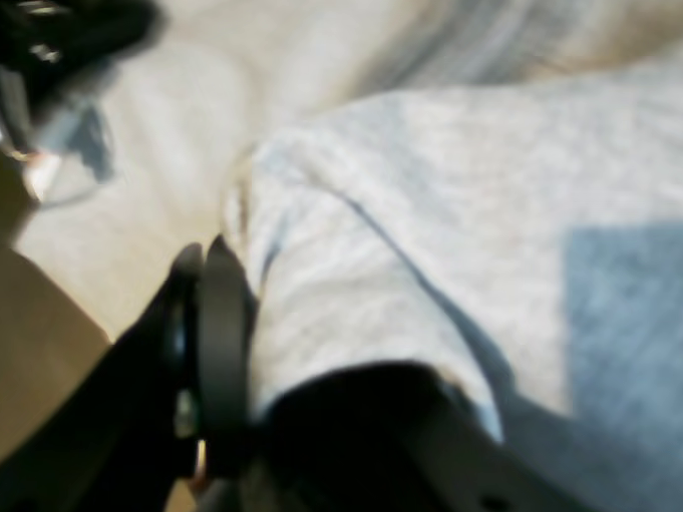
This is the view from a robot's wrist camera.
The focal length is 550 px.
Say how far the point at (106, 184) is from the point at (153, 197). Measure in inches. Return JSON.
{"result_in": 1.2}

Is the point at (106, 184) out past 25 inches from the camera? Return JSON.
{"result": false}

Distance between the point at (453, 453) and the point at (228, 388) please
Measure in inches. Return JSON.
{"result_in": 1.4}

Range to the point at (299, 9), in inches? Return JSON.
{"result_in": 10.2}

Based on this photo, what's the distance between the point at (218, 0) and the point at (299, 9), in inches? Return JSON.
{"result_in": 1.9}

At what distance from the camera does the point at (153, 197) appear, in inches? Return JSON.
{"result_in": 10.0}

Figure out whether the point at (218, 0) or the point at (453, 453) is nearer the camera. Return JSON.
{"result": "point at (453, 453)"}

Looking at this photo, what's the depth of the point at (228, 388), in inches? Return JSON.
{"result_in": 3.3}

